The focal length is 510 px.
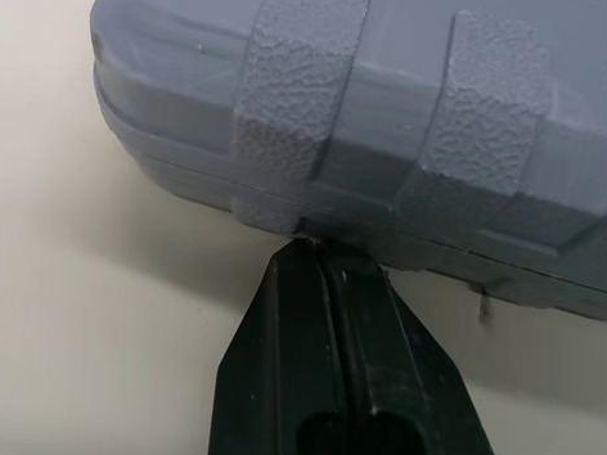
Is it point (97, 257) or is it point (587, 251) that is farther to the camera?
point (97, 257)

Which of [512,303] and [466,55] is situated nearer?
[466,55]

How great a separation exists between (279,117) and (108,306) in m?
0.050

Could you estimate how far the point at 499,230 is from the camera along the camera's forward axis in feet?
0.222

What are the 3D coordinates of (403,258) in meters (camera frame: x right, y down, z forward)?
(0.017, 0.005, 0.088)

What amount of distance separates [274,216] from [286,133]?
0.028m

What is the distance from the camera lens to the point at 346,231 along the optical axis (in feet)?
0.272

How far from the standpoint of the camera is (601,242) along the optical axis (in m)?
0.065

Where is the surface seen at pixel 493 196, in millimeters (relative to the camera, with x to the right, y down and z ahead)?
(22, -4, 61)

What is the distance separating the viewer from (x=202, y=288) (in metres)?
0.091

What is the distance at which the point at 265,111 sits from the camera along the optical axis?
5.9 centimetres

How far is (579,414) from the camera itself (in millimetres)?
93

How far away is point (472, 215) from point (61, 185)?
0.239 ft

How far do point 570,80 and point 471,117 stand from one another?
0.014 m

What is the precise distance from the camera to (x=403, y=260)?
8.9cm

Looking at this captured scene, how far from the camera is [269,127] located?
2.38 inches

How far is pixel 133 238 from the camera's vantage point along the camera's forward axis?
0.092m

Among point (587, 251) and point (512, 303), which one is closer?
point (587, 251)

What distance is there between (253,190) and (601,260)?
48 mm

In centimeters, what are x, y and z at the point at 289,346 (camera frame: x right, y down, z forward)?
(-0.2, 1.4, 6.2)
